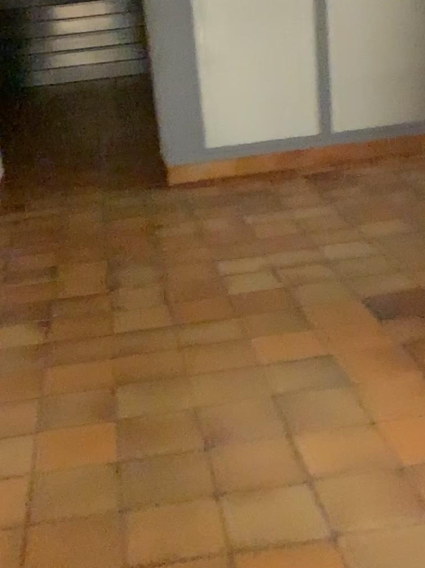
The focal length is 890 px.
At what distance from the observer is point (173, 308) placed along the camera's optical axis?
3668 mm

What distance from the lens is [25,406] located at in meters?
2.96

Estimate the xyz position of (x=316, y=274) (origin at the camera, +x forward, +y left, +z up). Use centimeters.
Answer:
(387, -45, 4)

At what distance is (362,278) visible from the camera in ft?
12.3

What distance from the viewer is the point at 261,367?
10.1ft

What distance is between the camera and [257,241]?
4.41 m

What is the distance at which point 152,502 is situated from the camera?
236cm

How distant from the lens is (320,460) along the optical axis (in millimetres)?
2481

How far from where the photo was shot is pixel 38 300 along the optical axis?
12.9 feet

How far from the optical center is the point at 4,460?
2.64m

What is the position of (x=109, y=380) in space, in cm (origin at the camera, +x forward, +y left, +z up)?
(308, 36, -33)
